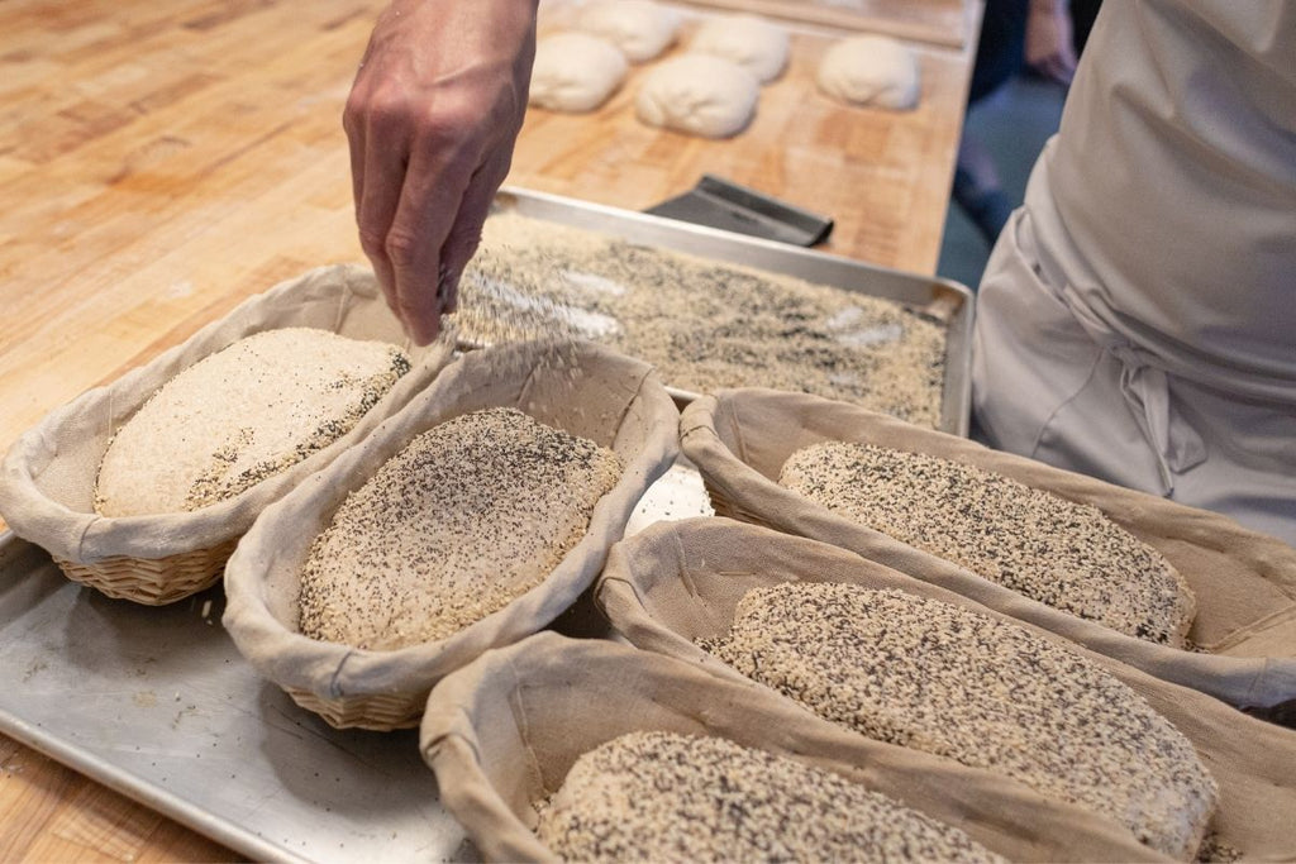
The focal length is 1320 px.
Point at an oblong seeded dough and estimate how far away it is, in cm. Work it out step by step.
Location: (1001, 535)
Edge pixels: (795, 453), (1195, 609)
Apparent size = √((1195 − 795)² + (609 − 453)²) = 429 px
Actual size ≈ 23.5 cm
Distance from the camera = focal length × actual size ÷ apparent size = 1320 × 23.5 ÷ 429 = 72.3 cm
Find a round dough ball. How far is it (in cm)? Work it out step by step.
Location: (699, 96)
Edge pixels: (639, 95), (756, 98)
Apparent size = √((756 − 639)² + (98 − 95)²) = 117 px
Actual size ≈ 11.7 cm
Distance from the camera = focal length × actual size ÷ apparent size = 1320 × 11.7 ÷ 117 = 132.0 cm
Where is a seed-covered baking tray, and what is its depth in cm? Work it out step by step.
Location: (784, 262)
Edge pixels: (506, 187), (970, 339)
Apparent size = √((970 − 506)² + (339 − 187)²) = 488 px
Actual size ≈ 40.7 cm
Distance from the camera = focal length × actual size ÷ apparent size = 1320 × 40.7 ÷ 488 = 110.1 cm
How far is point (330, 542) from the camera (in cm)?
67.2
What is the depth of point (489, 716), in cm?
59.4
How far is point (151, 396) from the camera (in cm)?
74.7
